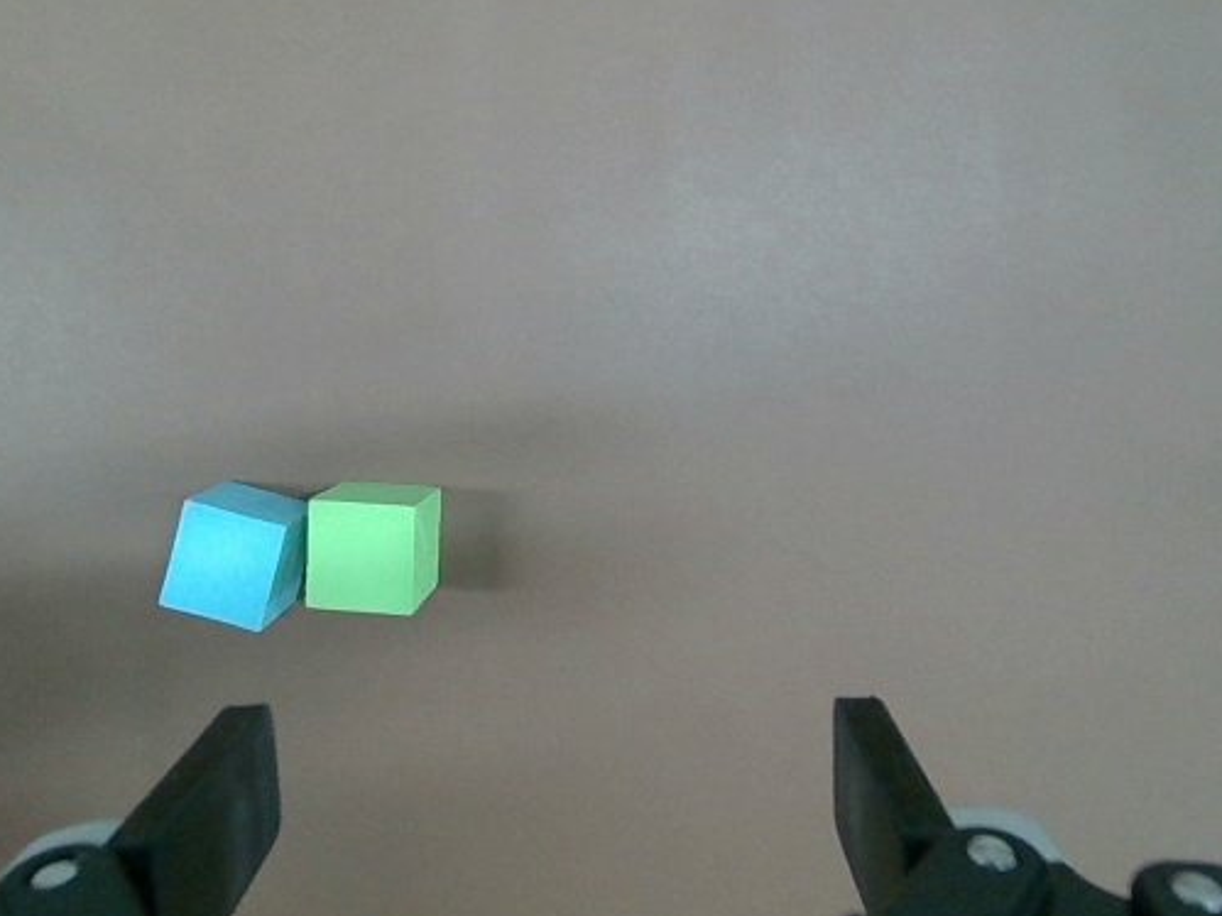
(1) Would someone who claims the green block at pixel column 373, row 549 lies right of the image centre be mistaken?
Solution: yes
(2) If the image were rotated a full 360 degrees, which side would the blue block at pixel column 236, row 566 be on, left or right?
Solution: left
(3) If a pan meant to centre the green block at pixel column 373, row 549 went the right way but far too far, which edge of the view would the green block at pixel column 373, row 549 drift toward, right or left?
Solution: right
